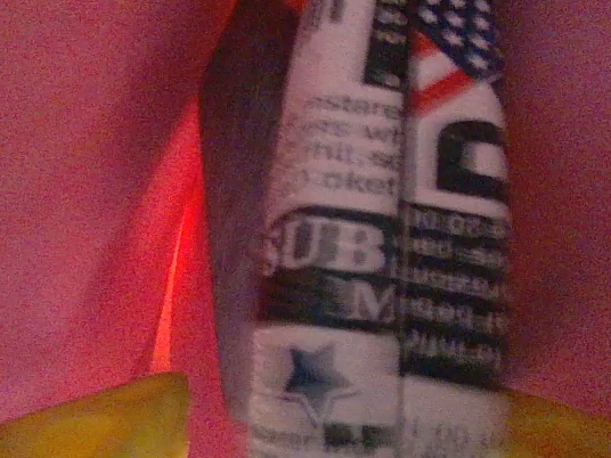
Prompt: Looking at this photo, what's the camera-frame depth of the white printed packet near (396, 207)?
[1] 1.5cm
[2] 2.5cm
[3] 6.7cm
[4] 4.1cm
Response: 3

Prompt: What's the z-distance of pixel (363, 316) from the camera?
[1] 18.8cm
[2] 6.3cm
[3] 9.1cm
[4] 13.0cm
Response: 2

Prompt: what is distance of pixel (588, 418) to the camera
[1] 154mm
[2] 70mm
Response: 2

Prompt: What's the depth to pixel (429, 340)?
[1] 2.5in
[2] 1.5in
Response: 1

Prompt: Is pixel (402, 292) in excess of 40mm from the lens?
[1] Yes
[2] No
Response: 1

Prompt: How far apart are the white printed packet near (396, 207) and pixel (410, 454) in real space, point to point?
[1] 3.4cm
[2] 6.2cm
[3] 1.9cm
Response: 1

